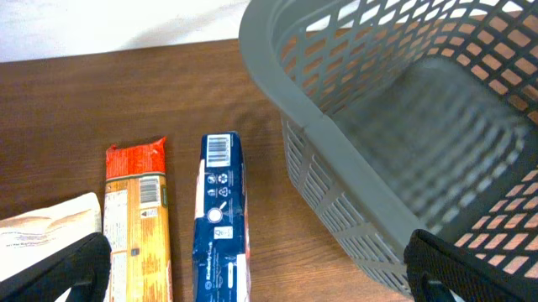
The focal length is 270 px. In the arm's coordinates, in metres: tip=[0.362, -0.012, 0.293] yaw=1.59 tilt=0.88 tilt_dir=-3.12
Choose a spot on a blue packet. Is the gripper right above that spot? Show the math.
Blue packet: pixel (221, 252)
Going straight down, the gripper lands at: (268, 267)
Gap right in the picture: about -0.054 m
Gap up in the picture: about 0.014 m
Picture right, in the arm's axes = (cos(yaw), sin(yaw)) = (cos(1.59), sin(1.59)) = (-0.019, 1.000)
Picture up, in the arm's axes = (-sin(yaw), cos(yaw)) = (-1.000, -0.019)
Move = gap right * picture right + gap up * picture up = -0.054 * (-0.019, 1.000) + 0.014 * (-1.000, -0.019) = (-0.013, -0.054) m
Target = tip + move = (0.362, -0.012) + (-0.013, -0.054) = (0.349, -0.066) m
Distance to move = sqrt((-0.013)^2 + (-0.054)^2) = 0.056 m
Lined up (within 0.02 m)? 0.056 >= 0.02, so no
